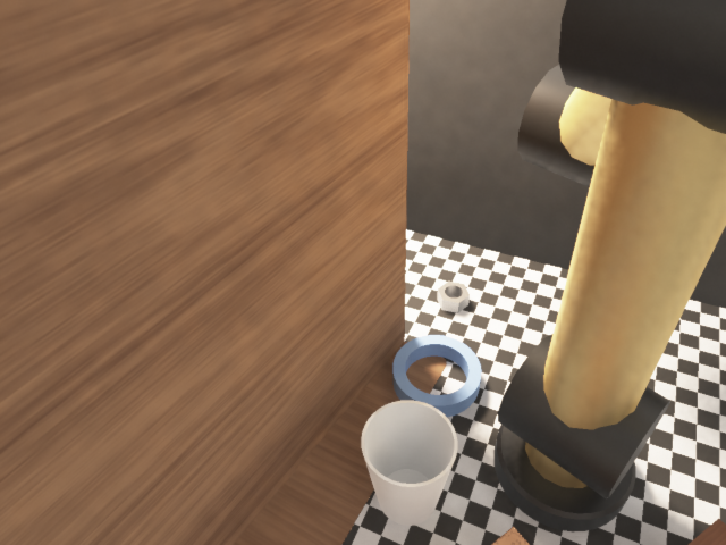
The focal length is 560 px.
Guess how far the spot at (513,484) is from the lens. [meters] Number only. 0.558
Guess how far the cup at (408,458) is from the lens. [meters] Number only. 0.593
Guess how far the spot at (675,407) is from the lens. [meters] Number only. 0.651
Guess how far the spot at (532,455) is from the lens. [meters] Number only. 0.562
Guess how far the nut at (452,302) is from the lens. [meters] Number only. 0.761
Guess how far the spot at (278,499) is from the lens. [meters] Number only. 0.588
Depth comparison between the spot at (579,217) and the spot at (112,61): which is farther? spot at (579,217)
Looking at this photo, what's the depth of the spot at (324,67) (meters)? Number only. 0.397
